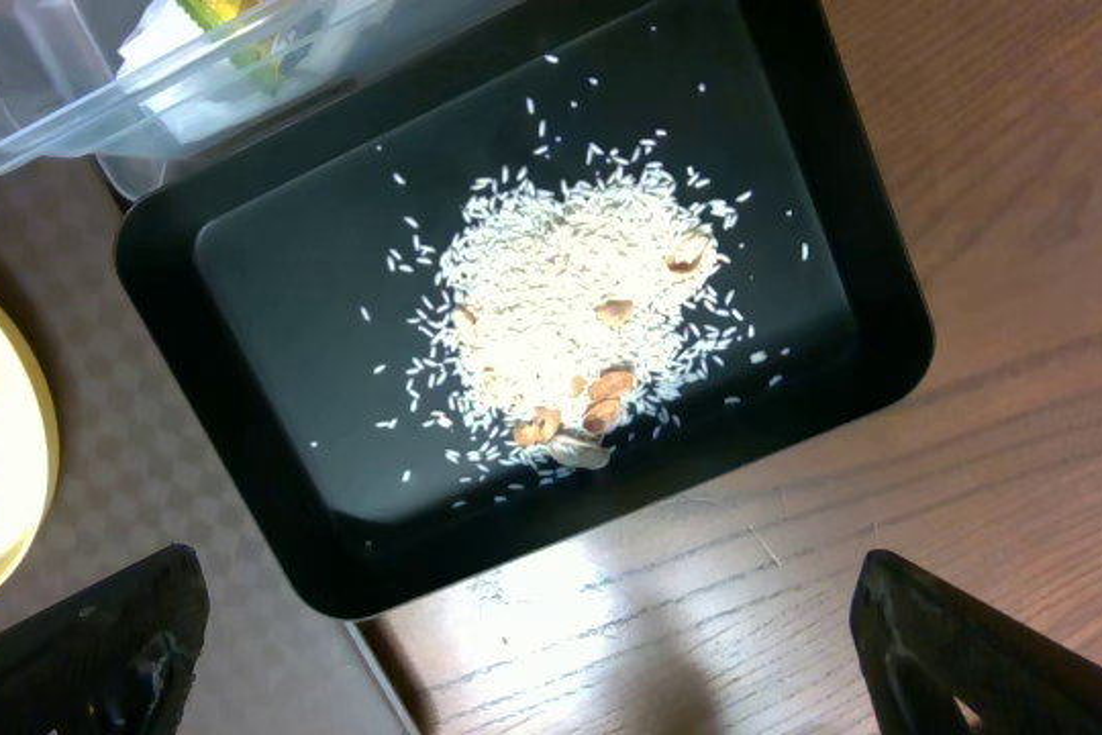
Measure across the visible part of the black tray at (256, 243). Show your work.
True size ≈ 27.1 cm
Edges: (198, 415), (863, 139)
Apparent size = √((863 − 198)² + (415 − 139)²) = 720 px
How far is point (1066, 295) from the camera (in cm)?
27.9
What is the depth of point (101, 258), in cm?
28.5
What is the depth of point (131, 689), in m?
0.088
